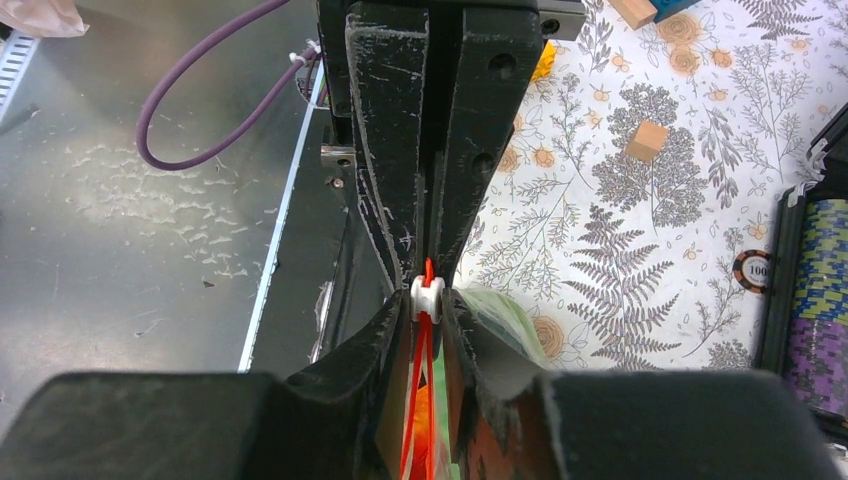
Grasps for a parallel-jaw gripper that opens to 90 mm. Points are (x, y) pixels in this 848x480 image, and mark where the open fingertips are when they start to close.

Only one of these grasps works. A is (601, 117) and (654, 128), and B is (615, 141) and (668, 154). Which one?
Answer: B

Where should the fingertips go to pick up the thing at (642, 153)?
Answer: [[620, 135], [666, 155]]

